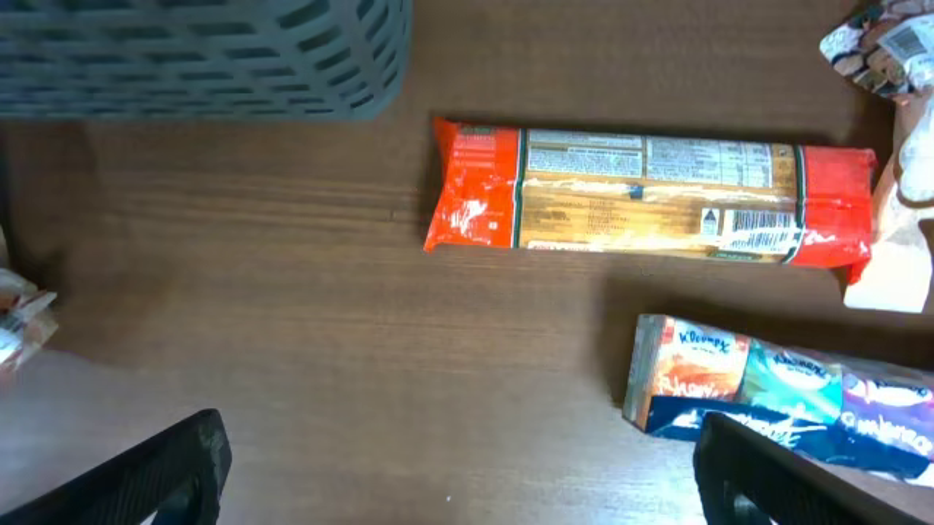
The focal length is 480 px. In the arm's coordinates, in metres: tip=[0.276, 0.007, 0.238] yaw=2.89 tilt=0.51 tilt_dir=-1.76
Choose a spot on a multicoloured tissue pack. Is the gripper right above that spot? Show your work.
Multicoloured tissue pack: pixel (838, 407)
Going straight down, the gripper lands at: (476, 339)
Offset right in the picture ≈ 0.205 m
Offset up in the picture ≈ -0.032 m
Picture right, in the arm's axes = (cos(yaw), sin(yaw)) = (cos(2.89), sin(2.89)) = (-0.969, 0.249)
Picture up, in the arm's axes = (-sin(yaw), cos(yaw)) = (-0.249, -0.969)
Move = offset right × picture right + offset up × picture up = 0.205 × (-0.969, 0.249) + (-0.032) × (-0.249, -0.969) = (-0.191, 0.082) m
New position = tip + move = (0.276, 0.007) + (-0.191, 0.082) = (0.085, 0.089) m
Distance to move = √((-0.191)² + 0.082²) = 0.208 m
Lined up (within 0.02 m)? 0.208 ≥ 0.02, so no
